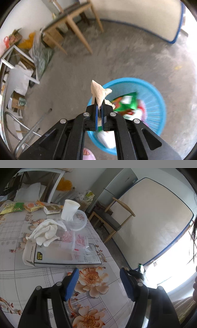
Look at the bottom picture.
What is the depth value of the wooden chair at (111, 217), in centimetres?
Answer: The camera is 105.7 cm from the wooden chair at (111, 217).
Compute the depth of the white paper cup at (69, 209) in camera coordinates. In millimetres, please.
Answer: Looks like 262 mm.
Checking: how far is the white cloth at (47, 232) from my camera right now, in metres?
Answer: I'd say 0.161 m.
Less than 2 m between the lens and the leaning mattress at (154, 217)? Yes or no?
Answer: yes
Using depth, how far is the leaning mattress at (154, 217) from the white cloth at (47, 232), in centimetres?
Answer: My estimate is 148.4 cm.
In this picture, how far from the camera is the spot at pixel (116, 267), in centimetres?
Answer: 30.0 cm from the camera.
